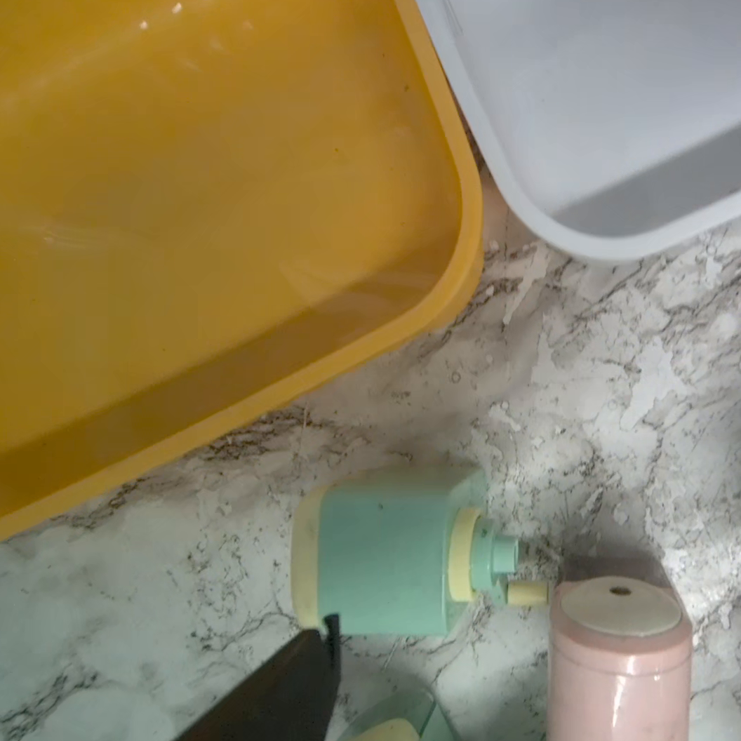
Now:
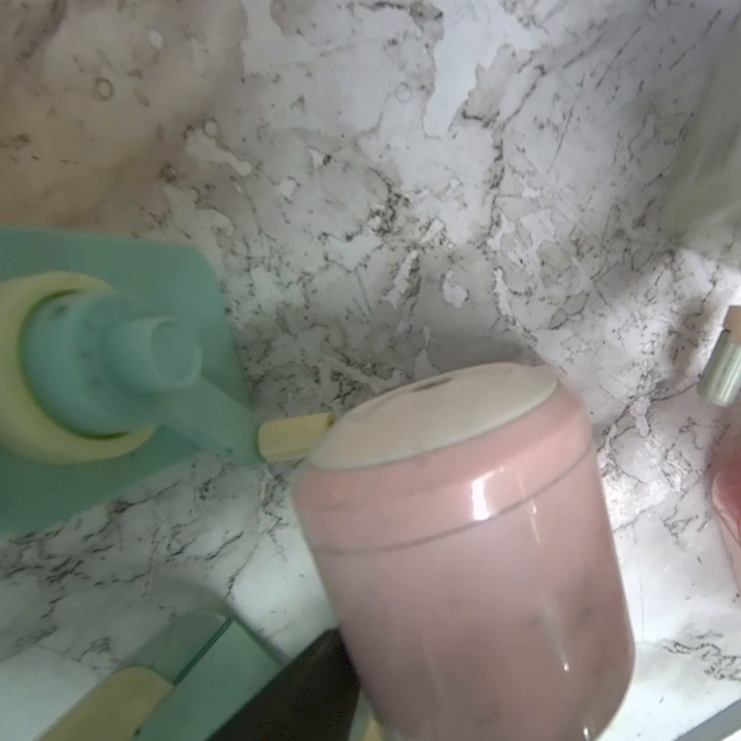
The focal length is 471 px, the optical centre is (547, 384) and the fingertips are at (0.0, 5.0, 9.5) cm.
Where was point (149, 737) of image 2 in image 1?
out of view
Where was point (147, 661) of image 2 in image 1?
[406, 716]
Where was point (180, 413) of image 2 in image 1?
[499, 580]
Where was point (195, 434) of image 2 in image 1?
[493, 590]
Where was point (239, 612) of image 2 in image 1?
[438, 695]
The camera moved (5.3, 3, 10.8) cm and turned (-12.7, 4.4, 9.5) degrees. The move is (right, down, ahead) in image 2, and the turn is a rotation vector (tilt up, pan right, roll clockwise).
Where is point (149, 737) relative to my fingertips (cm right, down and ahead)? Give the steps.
Match in image 1: out of view, so can't triangulate
Depth ≈ 12.6 cm
Right of the camera ≈ -10.7 cm
Down from the camera ≈ 8.9 cm
From the fingertips = (right, down, depth) - fingertips = (-10.7, 8.9, 12.6) - (0.0, 5.0, 9.5) = (-10.7, 3.9, 3.1) cm
Would closing now pinch that exact spot? no
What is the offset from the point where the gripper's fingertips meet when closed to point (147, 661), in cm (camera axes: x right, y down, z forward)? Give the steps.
Match in image 1: (406, 716)
Lens distortion: small
Corrected for the turn = (406, 716) rotated by (12.7, -4.4, -9.5) degrees = (429, 603)
Shift in x = 429 - 147 = 282 px
Pixels from centre = 429 - 547 = -118 px
Depth = (focal length * move right - pixels from centre * move ahead) / shift = (471 * 5.3 - (-118) * 10.8) / 282 = (2496.3 - (-1274.4)) / 282 = 3770.7 / 282 = 13.4 cm
Right of the camera ≈ -11.5 cm
Down from the camera ≈ 7.4 cm
From the fingertips = (right, down, depth) - fingertips = (-11.5, 7.4, 13.4) - (0.0, 5.0, 9.5) = (-11.5, 2.4, 3.9) cm
Would closing now pinch that exact spot? no
